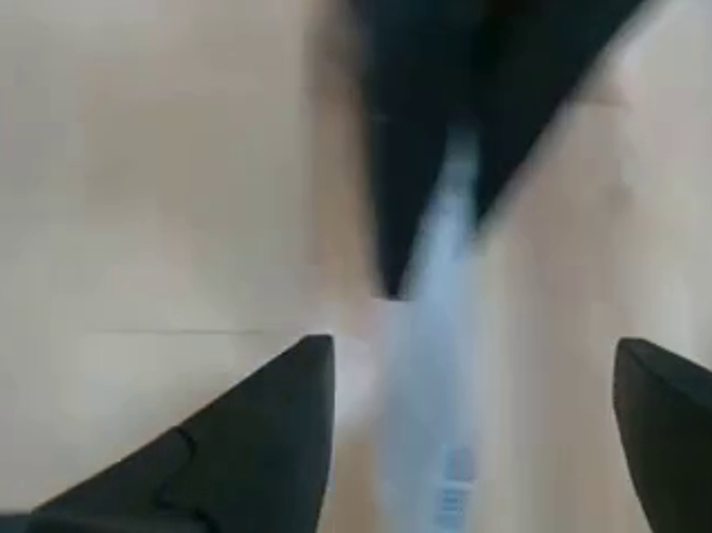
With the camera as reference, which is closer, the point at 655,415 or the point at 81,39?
the point at 655,415

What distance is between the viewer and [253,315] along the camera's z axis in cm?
14.3

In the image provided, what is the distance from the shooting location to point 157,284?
0.455 ft

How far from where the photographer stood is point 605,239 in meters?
0.170

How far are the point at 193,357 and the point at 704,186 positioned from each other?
0.443 feet

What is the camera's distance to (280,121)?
153mm

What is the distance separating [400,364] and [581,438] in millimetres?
44

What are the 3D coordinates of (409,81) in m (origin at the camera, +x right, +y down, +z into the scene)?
(0.007, -0.023, 0.090)

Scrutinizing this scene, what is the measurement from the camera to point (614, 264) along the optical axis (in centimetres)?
16.9

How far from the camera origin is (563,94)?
9.6 cm

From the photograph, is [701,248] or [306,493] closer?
[306,493]

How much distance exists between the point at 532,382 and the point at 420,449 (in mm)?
30

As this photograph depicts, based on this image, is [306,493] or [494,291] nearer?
[306,493]

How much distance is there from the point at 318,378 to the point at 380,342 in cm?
5.6

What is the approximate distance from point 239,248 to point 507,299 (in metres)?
0.059

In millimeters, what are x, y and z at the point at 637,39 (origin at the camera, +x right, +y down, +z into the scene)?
(76, -61, 188)

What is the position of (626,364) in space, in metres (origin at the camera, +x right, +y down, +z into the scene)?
(0.038, 0.014, 0.099)

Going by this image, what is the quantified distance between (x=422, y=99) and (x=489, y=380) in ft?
0.261

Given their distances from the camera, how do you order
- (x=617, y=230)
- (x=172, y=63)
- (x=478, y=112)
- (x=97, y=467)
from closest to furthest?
1. (x=478, y=112)
2. (x=97, y=467)
3. (x=172, y=63)
4. (x=617, y=230)

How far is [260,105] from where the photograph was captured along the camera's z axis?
0.153 meters

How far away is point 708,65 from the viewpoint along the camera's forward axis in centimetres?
19.3

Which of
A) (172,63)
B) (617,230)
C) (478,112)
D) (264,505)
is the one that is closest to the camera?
(264,505)

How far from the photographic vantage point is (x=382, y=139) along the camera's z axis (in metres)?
0.095
